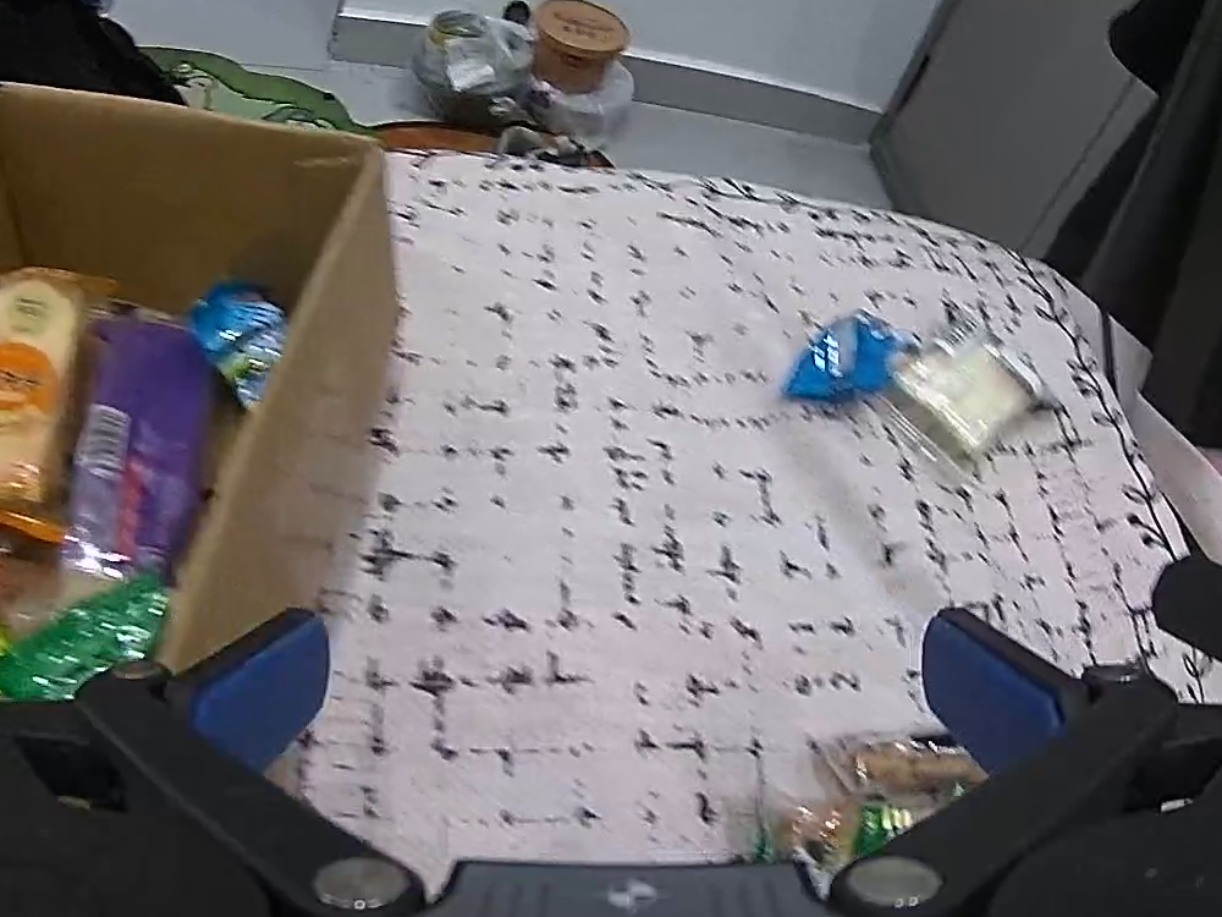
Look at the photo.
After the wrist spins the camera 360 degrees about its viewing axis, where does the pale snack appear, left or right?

Right

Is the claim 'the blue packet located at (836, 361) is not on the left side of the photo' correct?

Yes

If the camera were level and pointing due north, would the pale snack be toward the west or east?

East

